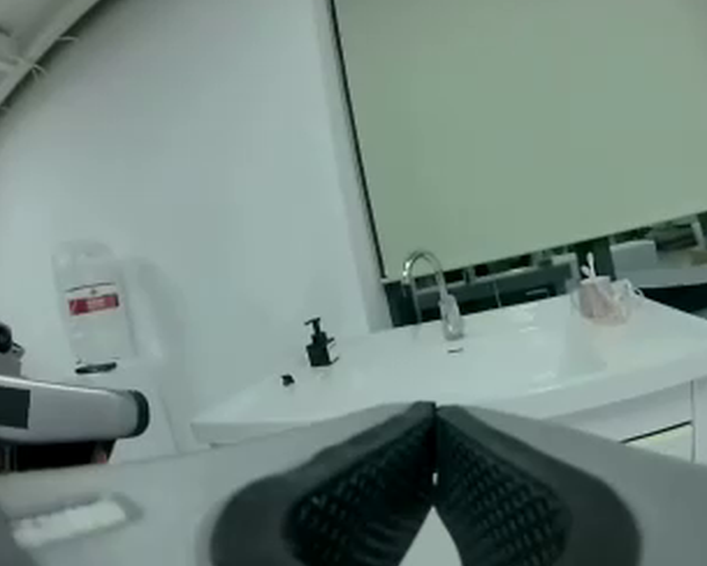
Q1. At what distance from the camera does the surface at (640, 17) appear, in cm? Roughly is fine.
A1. 80 centimetres

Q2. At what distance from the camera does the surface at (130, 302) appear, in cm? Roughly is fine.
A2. 154 centimetres

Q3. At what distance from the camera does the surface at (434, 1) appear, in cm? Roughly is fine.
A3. 108 centimetres

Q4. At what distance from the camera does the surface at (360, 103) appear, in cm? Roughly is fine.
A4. 123 centimetres

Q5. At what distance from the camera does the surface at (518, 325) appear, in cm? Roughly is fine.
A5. 91 centimetres

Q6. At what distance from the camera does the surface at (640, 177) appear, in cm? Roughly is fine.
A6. 90 centimetres

